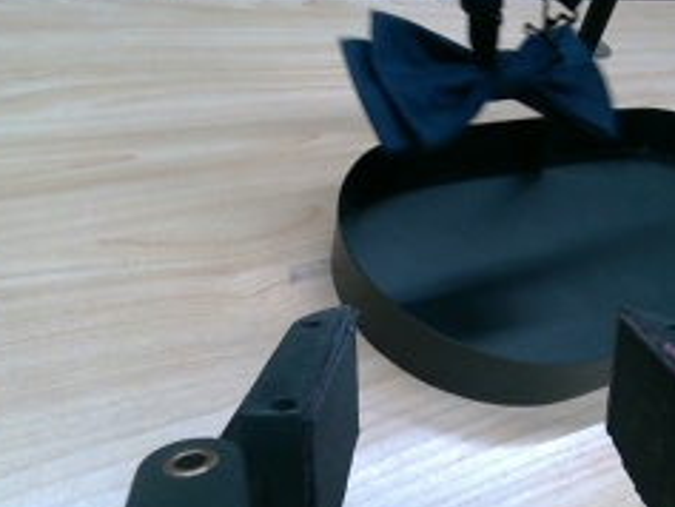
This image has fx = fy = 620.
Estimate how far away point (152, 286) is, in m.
0.254
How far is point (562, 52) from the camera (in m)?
0.253
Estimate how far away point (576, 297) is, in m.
0.304
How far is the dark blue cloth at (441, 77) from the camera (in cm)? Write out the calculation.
Real size ≈ 10.0 cm
Opposite edges: (354, 83), (592, 67)
Size in pixels = √((592 - 354)² + (83 - 67)²) = 239 px
Depth = focal length · real size / size in pixels = 620 · 10.0 / 239 = 25.9 cm
